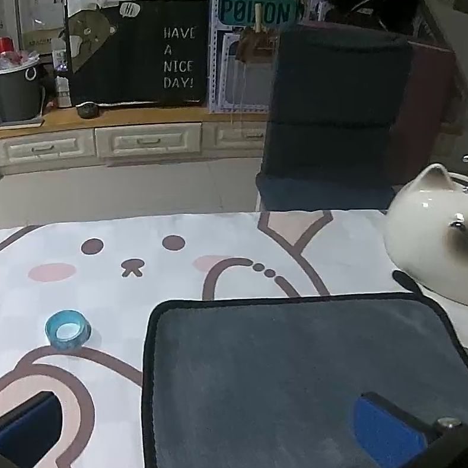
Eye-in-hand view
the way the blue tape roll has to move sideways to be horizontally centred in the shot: right.
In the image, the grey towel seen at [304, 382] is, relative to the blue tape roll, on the right.
